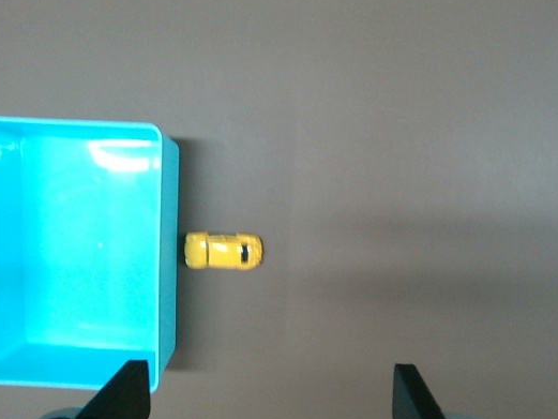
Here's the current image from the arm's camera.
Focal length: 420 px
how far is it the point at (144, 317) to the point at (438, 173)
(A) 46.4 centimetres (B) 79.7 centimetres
(A)
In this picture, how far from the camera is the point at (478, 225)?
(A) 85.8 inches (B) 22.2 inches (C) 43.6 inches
(B)
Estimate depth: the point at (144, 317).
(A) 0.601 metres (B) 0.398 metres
(A)
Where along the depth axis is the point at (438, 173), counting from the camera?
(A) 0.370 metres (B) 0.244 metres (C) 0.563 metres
(C)
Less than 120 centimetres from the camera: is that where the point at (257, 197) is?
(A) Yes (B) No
(A)
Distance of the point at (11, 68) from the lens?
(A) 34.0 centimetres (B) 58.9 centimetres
(B)
